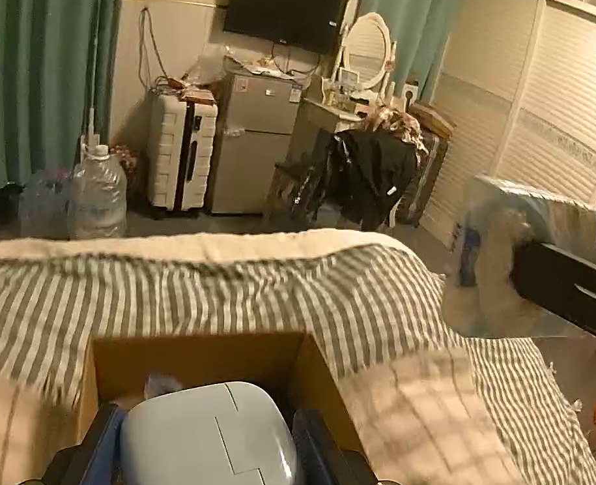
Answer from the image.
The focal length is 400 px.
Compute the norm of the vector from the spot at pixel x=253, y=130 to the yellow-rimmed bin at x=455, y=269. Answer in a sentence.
There isn't a yellow-rimmed bin in this view.

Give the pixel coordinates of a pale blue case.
x=211, y=473

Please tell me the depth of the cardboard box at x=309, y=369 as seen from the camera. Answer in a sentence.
I'd estimate 0.4 m.

